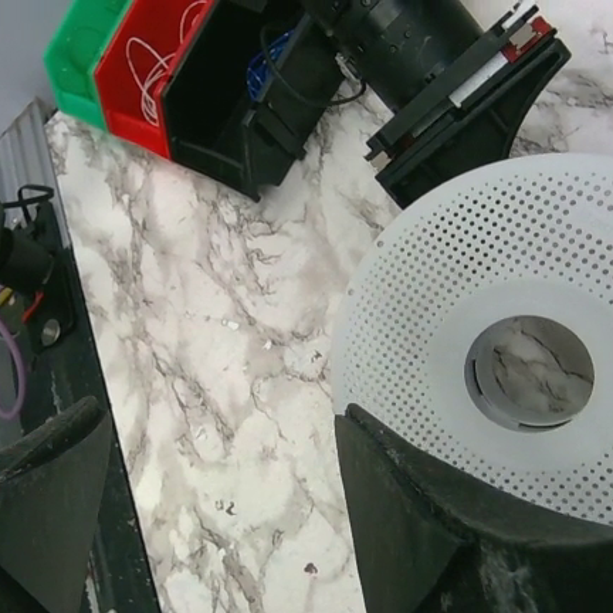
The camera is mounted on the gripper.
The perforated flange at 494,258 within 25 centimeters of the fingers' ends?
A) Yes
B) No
A

